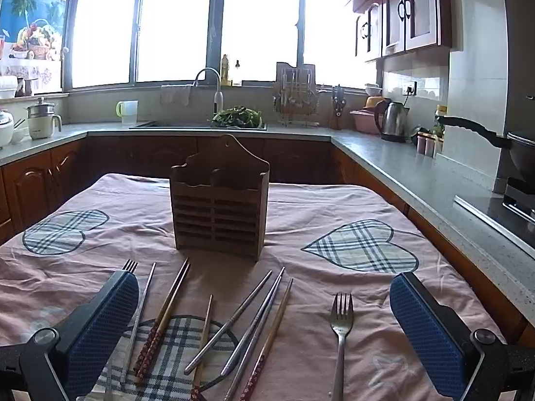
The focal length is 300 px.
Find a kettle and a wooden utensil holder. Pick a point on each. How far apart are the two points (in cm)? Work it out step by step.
Kettle: pixel (391, 115), depth ~ 154.3 cm
Wooden utensil holder: pixel (220, 188), depth ~ 43.9 cm
Gap in the image plane ~ 87.1 cm
Depth gap = 154.3 - 43.9 = 110.4 cm
Distance = sqrt(gap in the image plane**2 + depth gap**2) = sqrt(87.1**2 + 110.4**2) = 140.6 cm
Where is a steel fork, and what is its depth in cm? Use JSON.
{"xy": [342, 314], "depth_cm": 33.2}
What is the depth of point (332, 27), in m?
2.07
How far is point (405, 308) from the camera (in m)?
0.09
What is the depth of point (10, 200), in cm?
95.0
